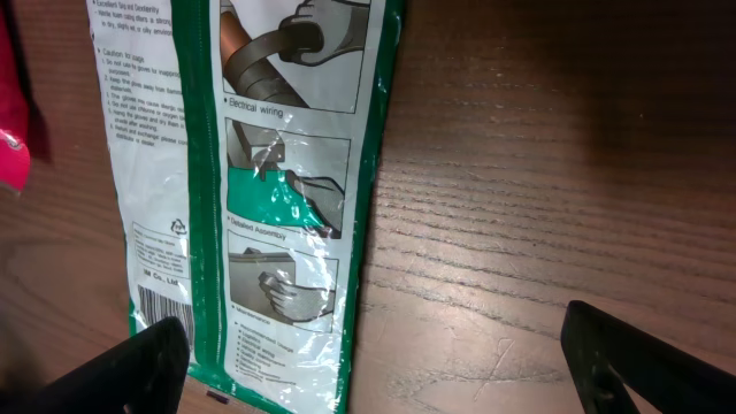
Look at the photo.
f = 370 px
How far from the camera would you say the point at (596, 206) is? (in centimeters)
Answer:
Approx. 12.3 centimeters.
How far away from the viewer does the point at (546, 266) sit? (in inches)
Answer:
Approx. 5.3 inches.
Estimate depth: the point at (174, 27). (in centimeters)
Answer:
Approx. 14.1 centimeters.
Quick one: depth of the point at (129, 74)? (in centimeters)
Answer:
Approx. 15.6 centimeters.
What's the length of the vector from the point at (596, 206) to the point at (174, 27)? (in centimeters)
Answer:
Approx. 16.5 centimeters.
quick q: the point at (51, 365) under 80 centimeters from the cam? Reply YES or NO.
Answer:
YES.
